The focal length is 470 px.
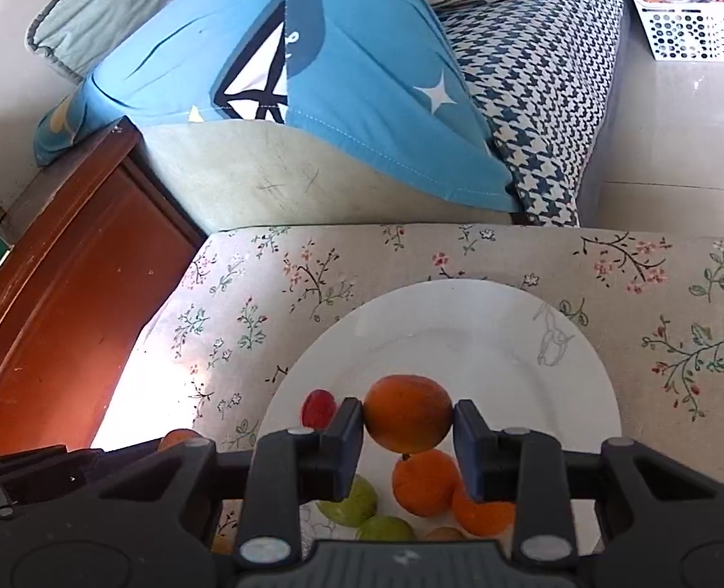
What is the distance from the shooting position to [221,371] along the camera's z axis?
0.341 metres

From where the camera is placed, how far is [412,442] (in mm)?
123

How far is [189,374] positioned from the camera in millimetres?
357

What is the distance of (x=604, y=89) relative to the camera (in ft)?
1.923

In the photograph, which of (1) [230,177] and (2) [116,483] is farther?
(1) [230,177]

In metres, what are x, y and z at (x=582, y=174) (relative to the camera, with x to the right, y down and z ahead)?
(0.248, -0.138, 0.492)

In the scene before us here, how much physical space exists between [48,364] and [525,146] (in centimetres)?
43.4

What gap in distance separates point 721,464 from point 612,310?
3.81 inches

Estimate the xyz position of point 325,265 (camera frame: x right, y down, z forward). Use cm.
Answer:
(-2.6, -2.0, 34.4)

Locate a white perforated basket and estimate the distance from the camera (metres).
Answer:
[719, 22], 0.639 metres

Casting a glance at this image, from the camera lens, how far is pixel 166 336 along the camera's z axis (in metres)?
0.403

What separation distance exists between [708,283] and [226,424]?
305 millimetres

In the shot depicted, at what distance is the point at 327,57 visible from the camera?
0.780ft

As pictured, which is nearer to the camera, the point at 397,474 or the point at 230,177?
the point at 397,474

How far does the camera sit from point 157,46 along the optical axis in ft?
0.929

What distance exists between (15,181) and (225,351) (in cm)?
53.9

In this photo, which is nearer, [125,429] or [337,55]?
[337,55]

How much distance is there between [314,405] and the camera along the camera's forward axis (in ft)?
0.825
